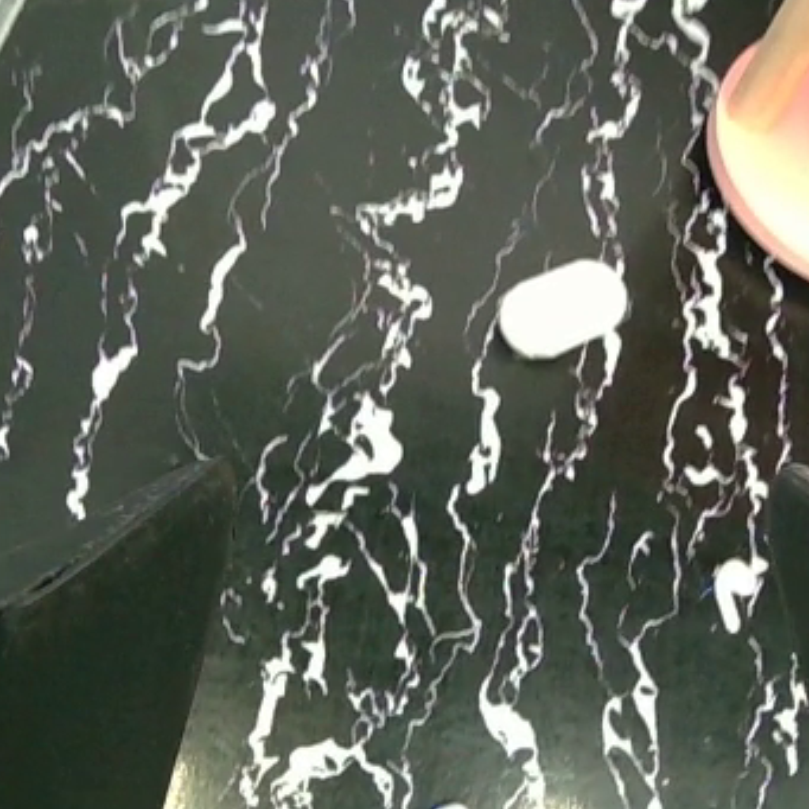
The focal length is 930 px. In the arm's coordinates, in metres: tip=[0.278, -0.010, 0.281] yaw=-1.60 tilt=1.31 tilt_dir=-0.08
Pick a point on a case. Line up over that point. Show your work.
Case: at (563, 307)
Going straight down, the gripper lands at: (395, 673)
Error right in the image ≈ 0.072 m
Error up in the image ≈ 0.173 m
Image right, in the arm's axes = (cos(yaw), sin(yaw)) = (cos(-1.60), sin(-1.60)) = (-0.029, -1.000)
Image up, in the arm's axes = (-sin(yaw), cos(yaw)) = (1.000, -0.029)
Move = error right · image right + error up · image up = 0.072 · (-0.029, -1.000) + 0.173 · (1.000, -0.029) = (0.171, -0.077) m
Goal = tip + move = (0.278, -0.010) + (0.171, -0.077) = (0.449, -0.087) m
Length of the move = √(0.171² + (-0.077)²) = 0.188 m
Lined up before moving (within 0.02 m)? 0.188 ≥ 0.02, so no
